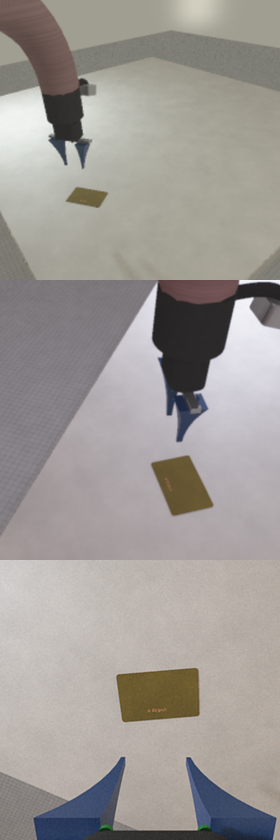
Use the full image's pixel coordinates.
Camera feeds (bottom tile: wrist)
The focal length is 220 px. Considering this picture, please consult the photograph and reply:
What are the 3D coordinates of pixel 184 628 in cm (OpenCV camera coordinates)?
(4.4, -7.1, 21.4)

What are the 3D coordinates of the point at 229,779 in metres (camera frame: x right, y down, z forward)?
(0.110, 0.098, 0.262)

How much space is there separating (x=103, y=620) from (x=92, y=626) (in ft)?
0.039

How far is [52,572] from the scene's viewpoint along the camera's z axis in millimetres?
207

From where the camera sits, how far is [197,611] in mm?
208

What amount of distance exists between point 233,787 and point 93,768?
17.3cm

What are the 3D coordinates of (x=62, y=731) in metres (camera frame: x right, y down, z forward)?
(-0.086, 0.035, 0.254)

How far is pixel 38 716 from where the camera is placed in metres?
0.250

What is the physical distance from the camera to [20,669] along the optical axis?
0.772 ft

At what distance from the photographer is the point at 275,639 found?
211 mm

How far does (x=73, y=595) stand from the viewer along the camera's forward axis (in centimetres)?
21.1

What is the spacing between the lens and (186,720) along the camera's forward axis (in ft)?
0.794

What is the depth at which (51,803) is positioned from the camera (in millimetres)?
1239

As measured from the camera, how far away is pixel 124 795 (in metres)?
0.276

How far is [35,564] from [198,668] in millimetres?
180
